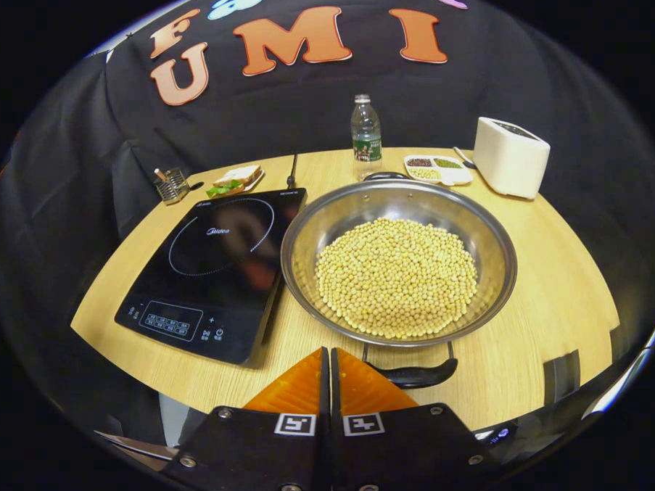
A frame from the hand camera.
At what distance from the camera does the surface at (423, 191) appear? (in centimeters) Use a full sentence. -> The distance between the lens and the surface at (423, 191) is 29.6 centimeters.
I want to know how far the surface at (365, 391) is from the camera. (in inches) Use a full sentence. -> Relative to the camera, the surface at (365, 391) sits at a depth of 3.5 inches.
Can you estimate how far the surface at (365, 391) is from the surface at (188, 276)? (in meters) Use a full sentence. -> The segment joining the surface at (188, 276) and the surface at (365, 391) has a length of 0.257 meters.
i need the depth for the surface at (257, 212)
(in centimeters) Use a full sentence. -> The distance between the lens and the surface at (257, 212) is 34.7 centimeters.
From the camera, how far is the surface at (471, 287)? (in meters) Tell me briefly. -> The surface at (471, 287) is at a depth of 0.219 meters.
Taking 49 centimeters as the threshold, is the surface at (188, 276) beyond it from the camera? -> no
